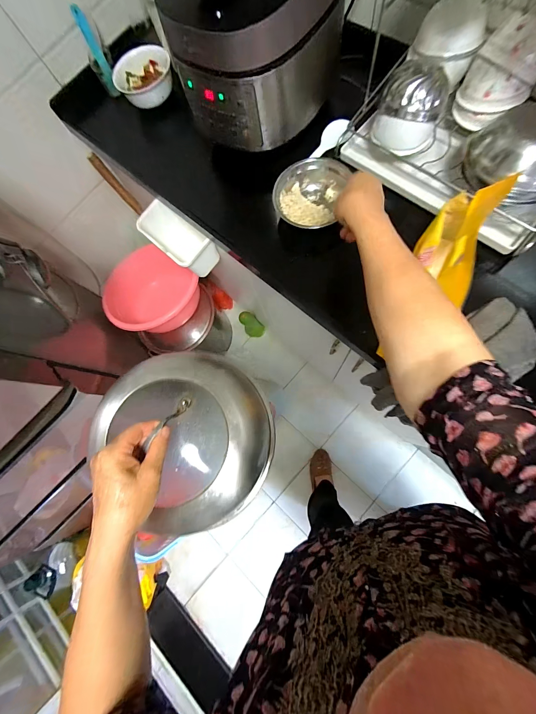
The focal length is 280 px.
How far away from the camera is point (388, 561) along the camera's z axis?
0.276 meters

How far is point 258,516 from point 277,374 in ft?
2.008

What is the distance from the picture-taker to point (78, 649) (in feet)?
0.890

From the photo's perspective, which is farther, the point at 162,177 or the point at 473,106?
the point at 162,177

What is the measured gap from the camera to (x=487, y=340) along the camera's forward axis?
47.3 cm

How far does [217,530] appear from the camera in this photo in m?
1.211

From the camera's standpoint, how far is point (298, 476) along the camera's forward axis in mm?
1204

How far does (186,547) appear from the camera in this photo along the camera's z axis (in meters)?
1.191

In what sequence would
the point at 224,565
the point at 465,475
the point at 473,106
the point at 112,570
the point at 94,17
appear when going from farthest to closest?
the point at 224,565 > the point at 94,17 > the point at 473,106 > the point at 112,570 > the point at 465,475

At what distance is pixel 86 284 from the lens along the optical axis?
1.159 meters

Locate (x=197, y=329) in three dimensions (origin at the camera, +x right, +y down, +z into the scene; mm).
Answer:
(-279, -107, 1110)

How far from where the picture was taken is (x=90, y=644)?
0.885ft

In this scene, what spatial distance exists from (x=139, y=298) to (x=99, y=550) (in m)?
0.933

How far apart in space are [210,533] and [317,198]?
1305mm

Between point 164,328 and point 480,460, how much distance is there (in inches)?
39.23

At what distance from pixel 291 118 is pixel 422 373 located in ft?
1.962

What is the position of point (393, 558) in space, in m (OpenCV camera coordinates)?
(0.123, 0.197, 0.275)

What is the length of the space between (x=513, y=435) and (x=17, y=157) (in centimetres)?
121.5

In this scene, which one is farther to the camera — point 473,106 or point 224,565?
point 224,565

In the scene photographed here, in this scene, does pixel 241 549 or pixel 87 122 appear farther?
pixel 241 549

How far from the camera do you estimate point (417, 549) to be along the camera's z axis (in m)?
0.267

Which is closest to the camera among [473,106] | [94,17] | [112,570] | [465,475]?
[465,475]

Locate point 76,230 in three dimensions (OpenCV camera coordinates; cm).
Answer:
(-70.0, -46.4, 102.7)
